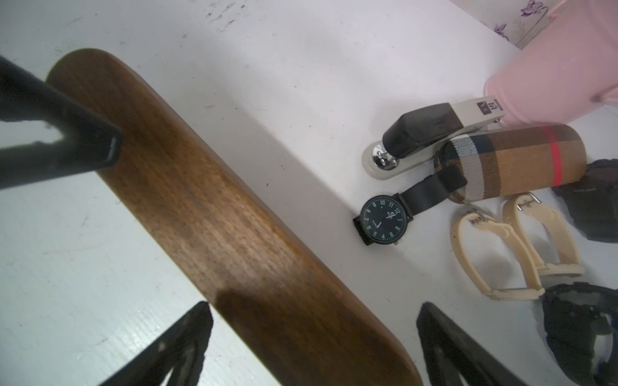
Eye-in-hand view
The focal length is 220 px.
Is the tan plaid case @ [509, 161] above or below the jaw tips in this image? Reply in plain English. The tan plaid case @ [509, 161] appears above the jaw tips in the image.
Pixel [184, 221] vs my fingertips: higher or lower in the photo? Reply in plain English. In the photo, pixel [184, 221] appears higher than the fingertips.
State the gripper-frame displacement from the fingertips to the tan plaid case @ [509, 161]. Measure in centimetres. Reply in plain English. That's 18.0 cm right, 2.2 cm up and 12.8 cm forward.
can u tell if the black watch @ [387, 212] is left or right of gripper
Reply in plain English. Right, that's it.
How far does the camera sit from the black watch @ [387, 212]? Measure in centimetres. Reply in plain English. It's about 19.2 cm away.
